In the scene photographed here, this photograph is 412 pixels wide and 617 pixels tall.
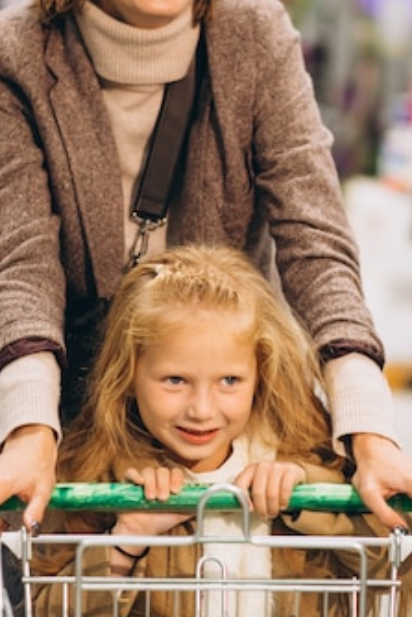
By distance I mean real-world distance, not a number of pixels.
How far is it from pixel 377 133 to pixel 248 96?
957 cm

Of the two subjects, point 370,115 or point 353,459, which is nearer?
point 353,459

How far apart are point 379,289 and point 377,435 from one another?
7.14m

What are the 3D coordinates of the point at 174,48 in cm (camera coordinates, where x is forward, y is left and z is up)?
(245, 4, 33)

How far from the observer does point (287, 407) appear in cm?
234

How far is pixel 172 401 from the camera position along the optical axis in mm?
2243

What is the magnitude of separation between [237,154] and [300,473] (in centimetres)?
52

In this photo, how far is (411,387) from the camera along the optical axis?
9.25m

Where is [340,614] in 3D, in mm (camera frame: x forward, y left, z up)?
(2213, -158, -357)

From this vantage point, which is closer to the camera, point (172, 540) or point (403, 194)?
point (172, 540)

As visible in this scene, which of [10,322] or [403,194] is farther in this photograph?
[403,194]

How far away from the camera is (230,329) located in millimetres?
2257

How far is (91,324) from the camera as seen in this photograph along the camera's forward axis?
2.49m

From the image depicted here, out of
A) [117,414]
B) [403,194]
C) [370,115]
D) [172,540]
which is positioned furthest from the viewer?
[370,115]

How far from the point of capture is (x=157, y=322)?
7.42 ft

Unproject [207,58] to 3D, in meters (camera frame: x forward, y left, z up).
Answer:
(2.48, 0.00, 0.32)

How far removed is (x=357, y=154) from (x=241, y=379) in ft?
30.6

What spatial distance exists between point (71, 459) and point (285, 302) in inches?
15.1

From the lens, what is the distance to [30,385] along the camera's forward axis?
86.3 inches

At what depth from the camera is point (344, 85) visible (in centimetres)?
1239

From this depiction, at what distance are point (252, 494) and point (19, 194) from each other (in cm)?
52

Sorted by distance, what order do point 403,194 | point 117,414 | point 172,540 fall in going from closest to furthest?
point 172,540 → point 117,414 → point 403,194

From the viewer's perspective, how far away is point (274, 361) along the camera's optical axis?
7.57ft
